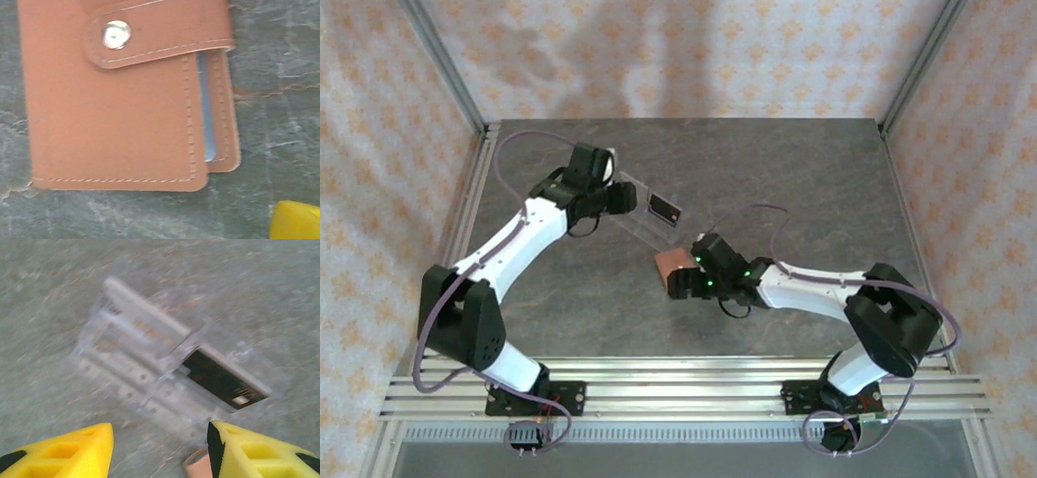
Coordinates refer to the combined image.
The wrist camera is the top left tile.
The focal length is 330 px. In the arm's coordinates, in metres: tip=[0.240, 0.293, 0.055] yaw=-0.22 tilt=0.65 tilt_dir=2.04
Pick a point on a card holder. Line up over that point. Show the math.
Card holder: at (123, 54)
Spot straight below the gripper: (143, 200)
Gap right in the picture ≈ -0.005 m
Gap up in the picture ≈ 0.049 m
Picture right, in the arm's axes = (cos(yaw), sin(yaw)) = (cos(-0.22), sin(-0.22)) = (0.976, -0.218)
Picture up, in the arm's axes = (-sin(yaw), cos(yaw)) = (0.218, 0.976)
Move = gap right · picture right + gap up · picture up = -0.005 · (0.976, -0.218) + 0.049 · (0.218, 0.976) = (0.006, 0.049) m
Goal = tip + move = (0.240, 0.293) + (0.006, 0.049) = (0.246, 0.342) m
Length of the move = √(0.006² + 0.049²) = 0.049 m
Lined up before moving (within 0.02 m)? 0.049 ≥ 0.02, so no
